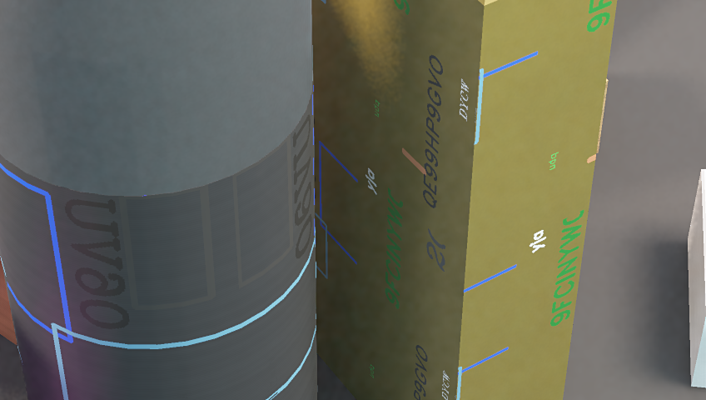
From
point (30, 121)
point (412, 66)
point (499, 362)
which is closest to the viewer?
point (30, 121)

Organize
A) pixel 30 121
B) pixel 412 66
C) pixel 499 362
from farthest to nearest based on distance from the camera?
pixel 499 362 > pixel 412 66 > pixel 30 121

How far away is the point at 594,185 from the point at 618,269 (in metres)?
0.040

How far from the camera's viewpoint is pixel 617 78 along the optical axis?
2.055ft

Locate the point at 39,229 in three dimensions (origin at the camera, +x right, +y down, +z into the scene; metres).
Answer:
(-0.068, 0.006, 0.377)

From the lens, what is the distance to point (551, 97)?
40.0 centimetres

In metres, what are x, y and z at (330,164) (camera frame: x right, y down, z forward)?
(-0.006, -0.009, 0.467)

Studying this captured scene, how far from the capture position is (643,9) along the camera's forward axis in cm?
65.6

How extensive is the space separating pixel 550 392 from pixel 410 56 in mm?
123

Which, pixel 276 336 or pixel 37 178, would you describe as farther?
pixel 276 336

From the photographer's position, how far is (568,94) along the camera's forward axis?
0.403 metres

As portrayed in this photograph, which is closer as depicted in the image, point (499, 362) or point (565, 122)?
point (565, 122)

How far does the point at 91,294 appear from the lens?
38.4 cm

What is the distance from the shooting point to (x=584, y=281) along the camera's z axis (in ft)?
1.814

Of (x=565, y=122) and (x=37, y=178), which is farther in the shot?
(x=565, y=122)

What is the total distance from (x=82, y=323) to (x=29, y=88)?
67 millimetres

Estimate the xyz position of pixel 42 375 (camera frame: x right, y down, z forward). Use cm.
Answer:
(-7.5, 4.2, 41.9)

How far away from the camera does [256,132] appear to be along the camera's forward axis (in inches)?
14.34

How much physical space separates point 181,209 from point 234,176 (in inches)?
0.52

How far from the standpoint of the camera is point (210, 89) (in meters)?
0.348

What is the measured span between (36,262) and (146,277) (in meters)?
0.027

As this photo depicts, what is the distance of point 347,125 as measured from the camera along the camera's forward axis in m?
0.448

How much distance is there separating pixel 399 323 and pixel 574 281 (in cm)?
4.9
